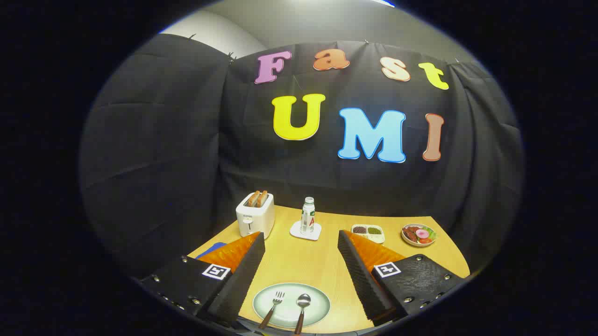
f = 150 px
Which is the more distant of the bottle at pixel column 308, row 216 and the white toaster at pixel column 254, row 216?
The bottle.
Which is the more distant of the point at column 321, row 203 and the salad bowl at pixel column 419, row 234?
The point at column 321, row 203.
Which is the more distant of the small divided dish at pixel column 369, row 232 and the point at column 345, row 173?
The point at column 345, row 173.
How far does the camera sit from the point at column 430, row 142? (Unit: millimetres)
595 mm.
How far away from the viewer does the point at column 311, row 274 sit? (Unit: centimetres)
37.9 cm.
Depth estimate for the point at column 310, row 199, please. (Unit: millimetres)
620 mm.
